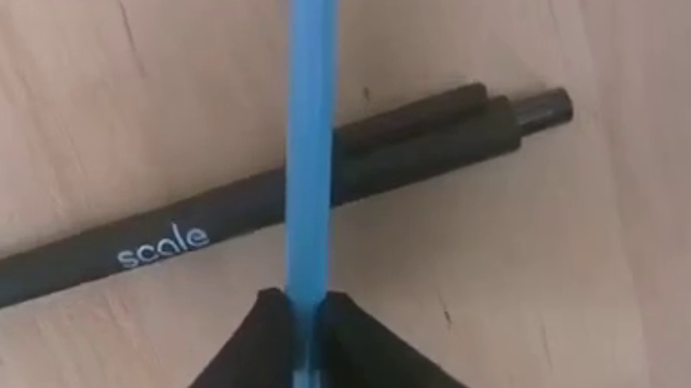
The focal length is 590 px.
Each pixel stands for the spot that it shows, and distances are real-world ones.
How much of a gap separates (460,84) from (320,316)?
0.05m

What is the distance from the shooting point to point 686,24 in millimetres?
107

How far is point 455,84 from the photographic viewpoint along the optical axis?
0.11 meters

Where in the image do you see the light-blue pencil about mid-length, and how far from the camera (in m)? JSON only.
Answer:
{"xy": [308, 275], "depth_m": 0.104}

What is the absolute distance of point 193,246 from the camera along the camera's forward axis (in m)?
0.11

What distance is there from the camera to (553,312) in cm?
11.9

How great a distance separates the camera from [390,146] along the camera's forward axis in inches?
4.15

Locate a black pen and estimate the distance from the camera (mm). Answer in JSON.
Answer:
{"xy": [217, 232], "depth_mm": 107}

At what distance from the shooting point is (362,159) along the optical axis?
0.10 metres

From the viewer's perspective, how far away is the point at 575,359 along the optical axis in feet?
0.40

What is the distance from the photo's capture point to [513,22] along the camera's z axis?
10.6 cm

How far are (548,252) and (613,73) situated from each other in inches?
1.29

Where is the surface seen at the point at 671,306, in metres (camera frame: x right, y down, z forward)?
(0.060, 0.021, 0.119)

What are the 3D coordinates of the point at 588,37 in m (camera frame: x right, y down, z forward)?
(0.039, -0.026, 0.107)

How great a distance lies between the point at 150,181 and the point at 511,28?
0.229 ft
